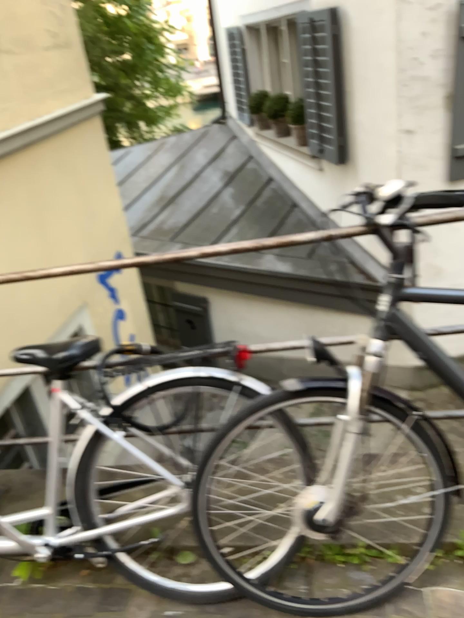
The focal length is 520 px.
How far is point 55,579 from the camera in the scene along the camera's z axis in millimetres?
1741

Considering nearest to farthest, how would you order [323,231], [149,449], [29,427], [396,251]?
[396,251], [323,231], [149,449], [29,427]

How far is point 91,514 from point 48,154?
2.36 m

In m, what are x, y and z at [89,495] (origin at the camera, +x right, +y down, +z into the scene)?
(-0.42, 0.55, 1.54)

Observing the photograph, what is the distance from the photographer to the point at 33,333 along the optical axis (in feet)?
9.66

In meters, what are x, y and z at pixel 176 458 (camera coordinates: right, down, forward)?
(-0.18, 0.48, 1.65)

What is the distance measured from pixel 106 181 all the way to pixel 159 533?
2.88m

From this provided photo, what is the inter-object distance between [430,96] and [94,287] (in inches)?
107

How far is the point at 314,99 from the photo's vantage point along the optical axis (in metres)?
4.56

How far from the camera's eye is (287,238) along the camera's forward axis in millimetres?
1317

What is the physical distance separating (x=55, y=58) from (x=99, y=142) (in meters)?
0.66

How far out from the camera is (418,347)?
1.31 metres

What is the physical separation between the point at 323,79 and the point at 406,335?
3.66 meters

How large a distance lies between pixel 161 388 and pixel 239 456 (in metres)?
0.66

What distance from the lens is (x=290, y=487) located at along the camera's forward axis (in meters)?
1.57

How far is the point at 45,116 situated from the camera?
123 inches

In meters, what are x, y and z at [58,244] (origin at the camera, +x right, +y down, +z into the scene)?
(-1.09, -0.40, 3.26)

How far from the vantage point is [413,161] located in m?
3.84

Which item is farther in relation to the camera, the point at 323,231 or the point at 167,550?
the point at 167,550

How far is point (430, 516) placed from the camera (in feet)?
4.59

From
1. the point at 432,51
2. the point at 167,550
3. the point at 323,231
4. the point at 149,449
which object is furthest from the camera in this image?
the point at 432,51

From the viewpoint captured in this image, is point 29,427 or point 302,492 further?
point 29,427

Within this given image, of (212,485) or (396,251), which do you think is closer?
(396,251)
